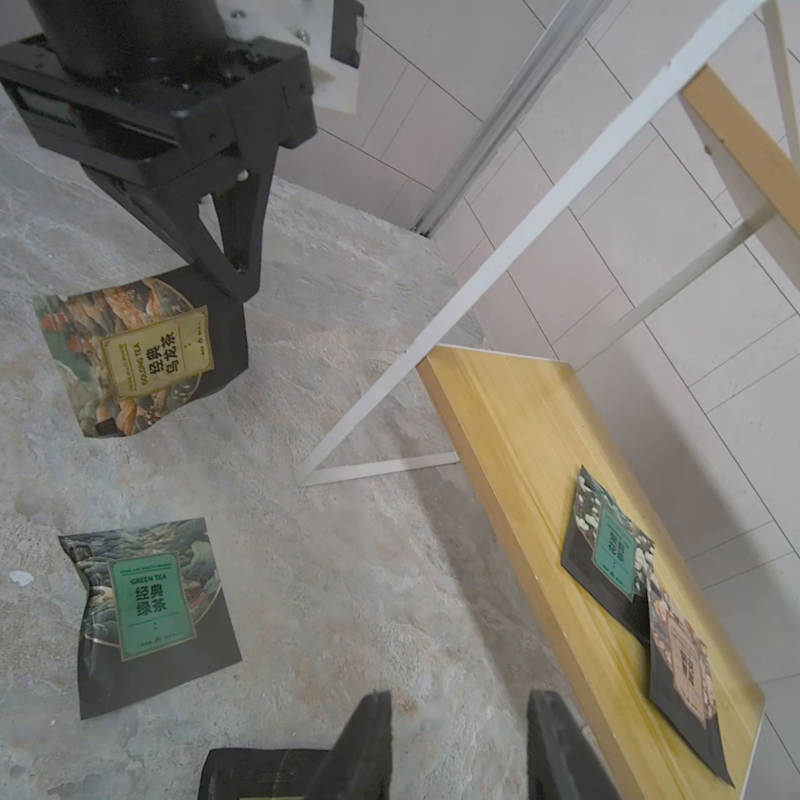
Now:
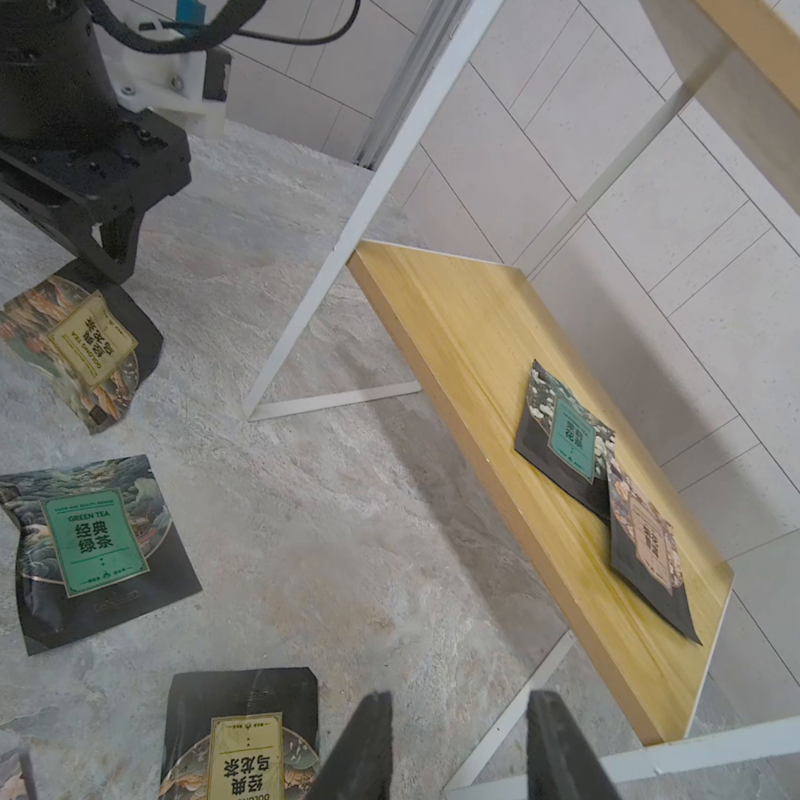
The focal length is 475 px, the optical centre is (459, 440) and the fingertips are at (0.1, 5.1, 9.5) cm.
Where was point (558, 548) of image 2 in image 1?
[595, 667]
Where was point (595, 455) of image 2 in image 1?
[635, 569]
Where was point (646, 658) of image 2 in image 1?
[678, 798]
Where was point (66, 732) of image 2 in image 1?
out of view
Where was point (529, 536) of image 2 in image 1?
[566, 652]
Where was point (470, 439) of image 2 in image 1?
[520, 552]
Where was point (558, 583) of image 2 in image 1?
[591, 704]
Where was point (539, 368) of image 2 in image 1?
[586, 474]
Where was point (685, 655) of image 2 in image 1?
[717, 797]
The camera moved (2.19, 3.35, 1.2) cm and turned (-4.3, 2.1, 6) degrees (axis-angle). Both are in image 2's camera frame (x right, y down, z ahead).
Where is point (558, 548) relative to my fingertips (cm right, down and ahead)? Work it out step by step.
Match in image 1: (595, 667)
Lens distortion: small, but non-square pixels can throw off triangulation
Depth by eye ≈ 23.7 cm
Right of the camera ≈ 5.0 cm
Down from the camera ≈ 5.0 cm
Offset = (right, down, depth) − fingertips = (5.0, 5.0, 23.7) − (0.1, 5.1, 9.5) = (4.9, -0.1, 14.2) cm
Between the fingers? no
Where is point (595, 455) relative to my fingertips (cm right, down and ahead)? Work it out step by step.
Match in image 1: (635, 569)
Lens distortion: small, but non-square pixels can throw off triangulation
Depth by eye ≈ 30.6 cm
Right of the camera = (x − centre x) × depth ÷ focal length = (595 − 459) × 30.6 ÷ 475 = 8.8 cm
Down from the camera = (y − centre y) × depth ÷ focal length = (455 − 440) × 30.6 ÷ 475 = 1.0 cm
Offset = (right, down, depth) − fingertips = (8.8, 1.0, 30.6) − (0.1, 5.1, 9.5) = (8.7, -4.1, 21.1) cm
Between the fingers? no
